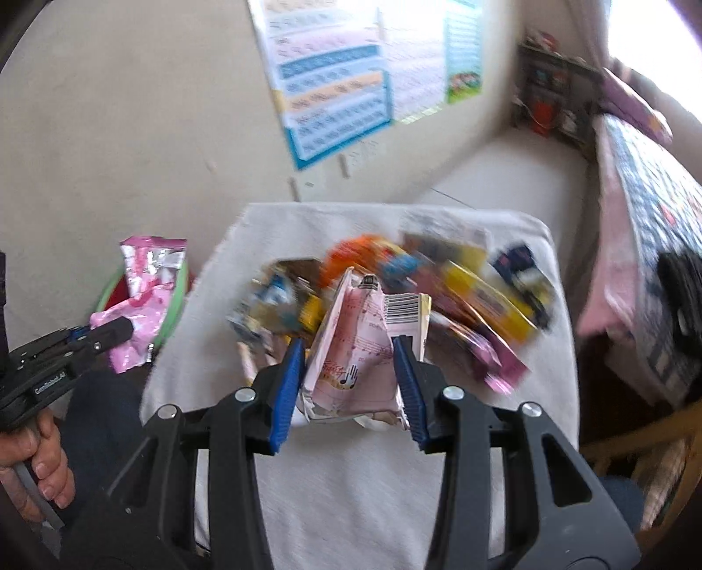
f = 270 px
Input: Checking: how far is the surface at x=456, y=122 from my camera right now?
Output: I'd estimate 107cm.
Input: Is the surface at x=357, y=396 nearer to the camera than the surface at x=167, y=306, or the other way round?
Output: That's the surface at x=357, y=396.
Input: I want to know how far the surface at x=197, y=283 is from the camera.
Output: Roughly 38cm.
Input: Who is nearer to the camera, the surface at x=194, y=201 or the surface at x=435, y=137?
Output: The surface at x=194, y=201 is nearer.
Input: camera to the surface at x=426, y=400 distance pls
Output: The surface at x=426, y=400 sits about 8cm away.
